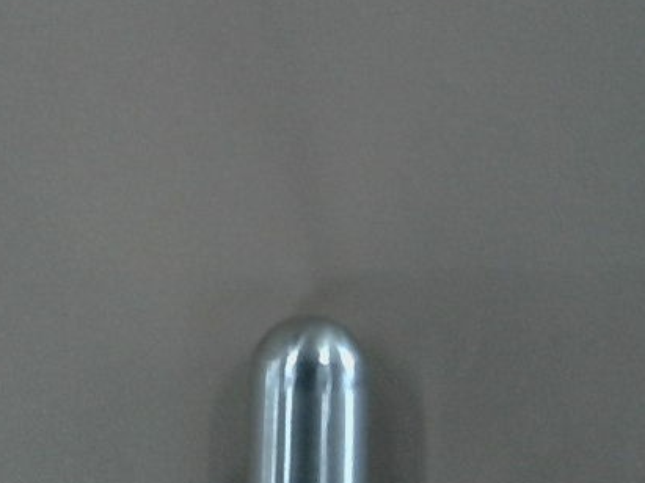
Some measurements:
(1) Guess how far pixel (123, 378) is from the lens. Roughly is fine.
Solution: 16 centimetres
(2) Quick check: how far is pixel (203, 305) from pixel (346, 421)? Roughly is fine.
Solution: 4 centimetres
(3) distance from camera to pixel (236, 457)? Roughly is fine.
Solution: 16 centimetres
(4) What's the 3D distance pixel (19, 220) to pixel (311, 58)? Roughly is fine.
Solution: 8 centimetres
